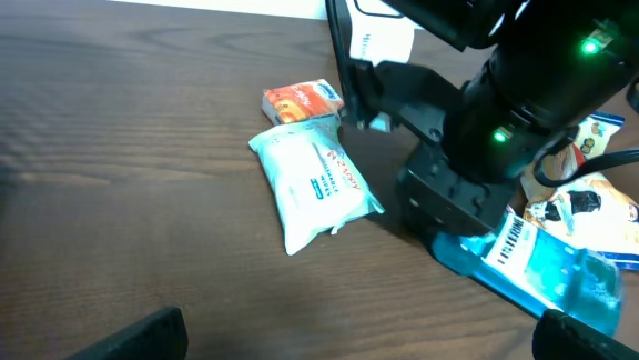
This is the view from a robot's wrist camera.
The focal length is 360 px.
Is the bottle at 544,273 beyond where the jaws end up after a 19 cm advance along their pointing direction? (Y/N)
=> N
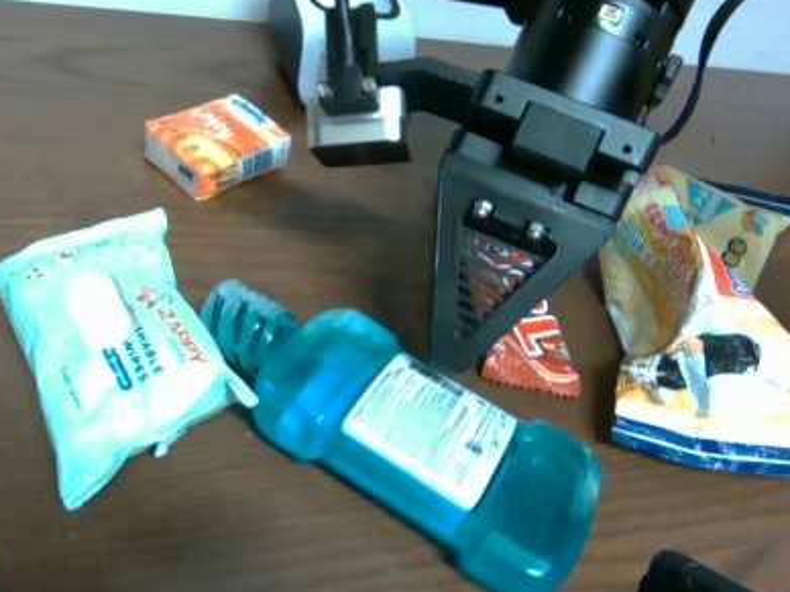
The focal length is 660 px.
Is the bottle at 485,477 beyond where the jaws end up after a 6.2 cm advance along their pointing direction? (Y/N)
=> Y
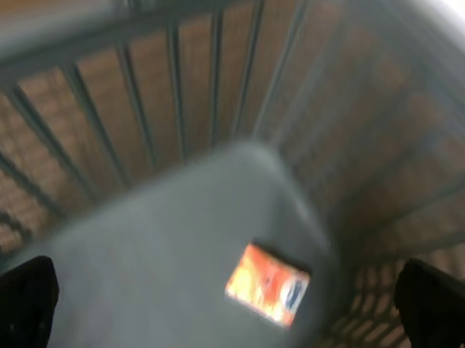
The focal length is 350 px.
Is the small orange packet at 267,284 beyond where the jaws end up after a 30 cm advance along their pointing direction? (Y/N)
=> N
